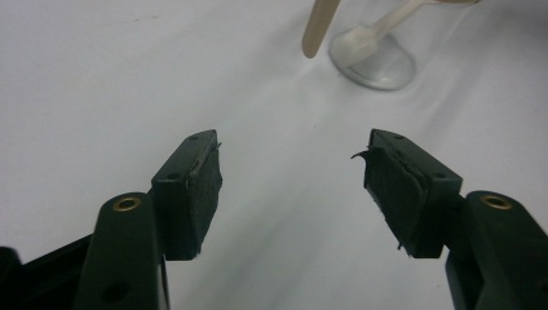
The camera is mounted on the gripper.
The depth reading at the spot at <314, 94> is 8.2 inches.
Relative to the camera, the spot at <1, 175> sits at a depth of 6.0 inches.
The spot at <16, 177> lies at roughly 6.0 inches from the camera.
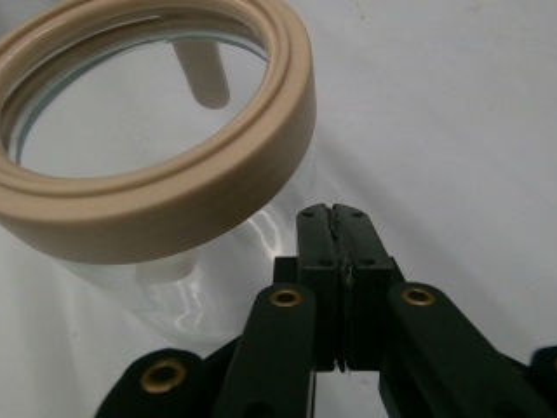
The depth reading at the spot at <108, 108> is 8.6 inches.
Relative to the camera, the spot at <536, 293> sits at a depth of 5.3 inches.
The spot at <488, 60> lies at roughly 8.1 inches from the camera.
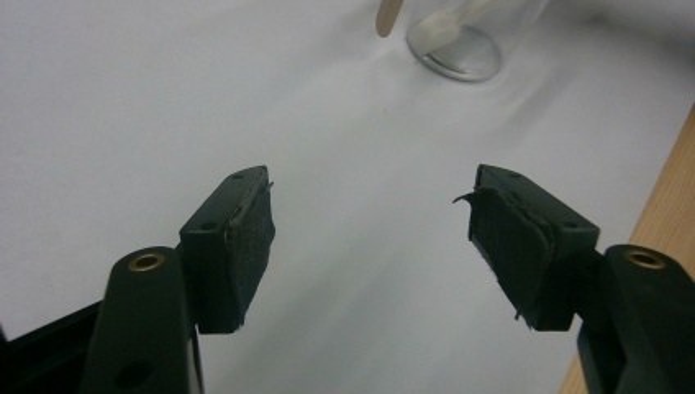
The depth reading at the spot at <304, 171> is 7.8 inches.
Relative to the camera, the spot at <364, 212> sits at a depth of 7.6 inches.
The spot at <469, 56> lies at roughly 10.4 inches from the camera.
